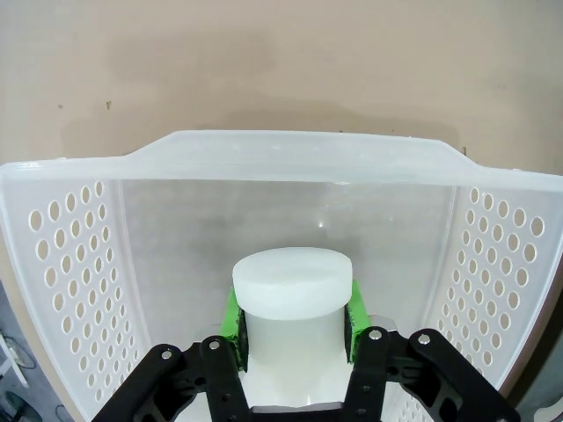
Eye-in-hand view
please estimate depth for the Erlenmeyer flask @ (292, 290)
It's about 12cm away.
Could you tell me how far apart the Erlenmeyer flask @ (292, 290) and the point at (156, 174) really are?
Approximately 7cm.
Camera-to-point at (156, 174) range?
7cm, roughly.
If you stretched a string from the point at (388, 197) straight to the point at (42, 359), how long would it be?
About 29cm.
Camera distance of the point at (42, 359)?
Roughly 20cm from the viewpoint.
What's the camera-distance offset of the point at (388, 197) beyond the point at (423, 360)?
7cm more distance.
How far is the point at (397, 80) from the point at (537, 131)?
Best guess: 10cm.
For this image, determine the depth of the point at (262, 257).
Looks like 14cm.
